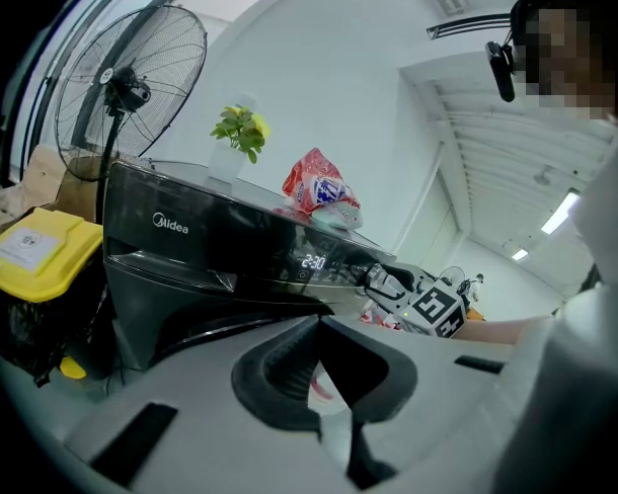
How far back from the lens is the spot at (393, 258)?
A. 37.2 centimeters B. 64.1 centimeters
A
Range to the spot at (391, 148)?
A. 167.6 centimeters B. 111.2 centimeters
B
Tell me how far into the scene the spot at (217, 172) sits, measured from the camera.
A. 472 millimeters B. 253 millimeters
B
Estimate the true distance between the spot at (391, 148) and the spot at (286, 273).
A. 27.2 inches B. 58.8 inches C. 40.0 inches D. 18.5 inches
B
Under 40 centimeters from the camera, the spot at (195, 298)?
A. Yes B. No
A
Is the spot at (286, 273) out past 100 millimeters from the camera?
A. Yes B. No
A
